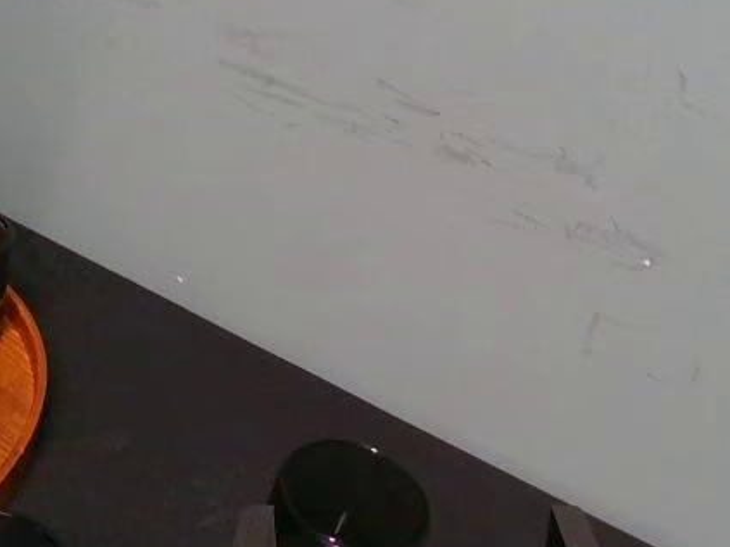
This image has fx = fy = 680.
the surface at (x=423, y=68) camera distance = 38.3 cm
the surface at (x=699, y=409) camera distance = 38.3 cm
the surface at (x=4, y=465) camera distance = 27.5 cm
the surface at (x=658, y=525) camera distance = 41.1 cm
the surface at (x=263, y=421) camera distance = 38.3 cm
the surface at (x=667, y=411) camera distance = 39.0 cm
